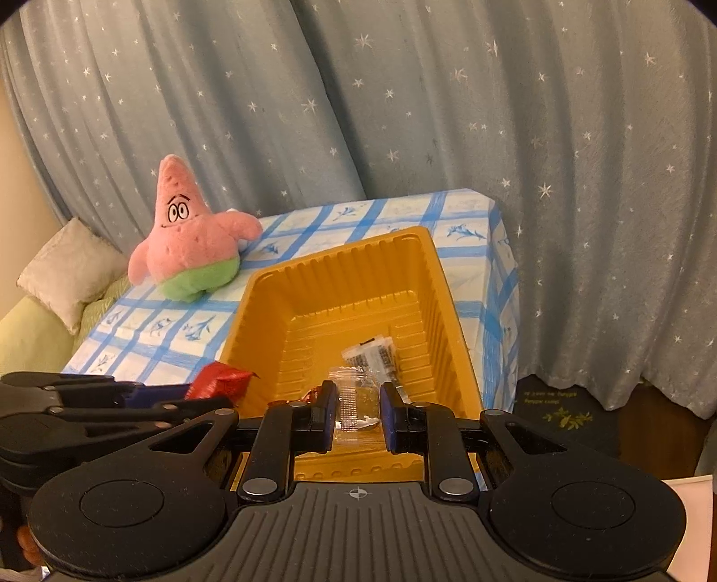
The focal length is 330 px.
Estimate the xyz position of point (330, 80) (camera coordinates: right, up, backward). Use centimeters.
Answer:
(-5.3, 45.9, -56.0)

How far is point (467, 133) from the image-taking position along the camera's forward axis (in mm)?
541

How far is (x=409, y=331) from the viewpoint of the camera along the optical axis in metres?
0.341

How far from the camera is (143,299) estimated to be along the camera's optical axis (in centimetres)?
64.2

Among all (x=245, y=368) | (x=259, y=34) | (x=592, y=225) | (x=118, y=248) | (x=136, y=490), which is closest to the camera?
(x=136, y=490)

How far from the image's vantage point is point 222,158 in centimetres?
75.3

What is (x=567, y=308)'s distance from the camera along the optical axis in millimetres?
756

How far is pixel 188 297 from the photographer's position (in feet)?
1.774

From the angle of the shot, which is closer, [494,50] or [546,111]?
[494,50]

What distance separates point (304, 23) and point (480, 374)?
676 mm

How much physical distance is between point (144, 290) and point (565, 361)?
3.848 ft

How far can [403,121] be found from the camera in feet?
1.957

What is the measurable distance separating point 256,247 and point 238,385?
486 millimetres

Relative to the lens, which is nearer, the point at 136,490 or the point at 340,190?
the point at 136,490

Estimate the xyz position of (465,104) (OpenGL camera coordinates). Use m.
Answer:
(0.197, 0.370, -0.504)

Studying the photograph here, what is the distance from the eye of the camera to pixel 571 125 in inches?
18.52

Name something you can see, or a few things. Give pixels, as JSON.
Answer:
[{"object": "clear wrapped candy", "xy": [356, 402]}]

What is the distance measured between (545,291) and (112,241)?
1639 millimetres
